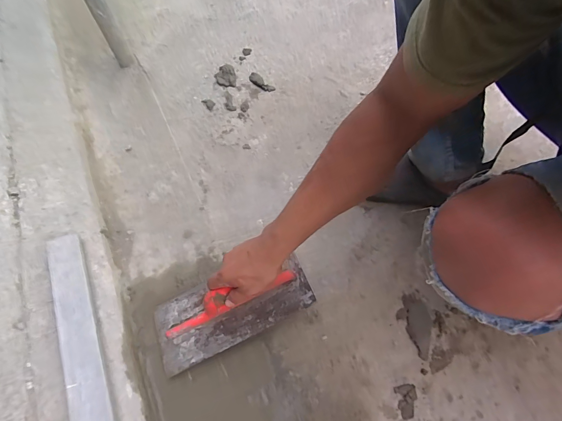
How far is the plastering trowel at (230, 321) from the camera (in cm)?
54.2
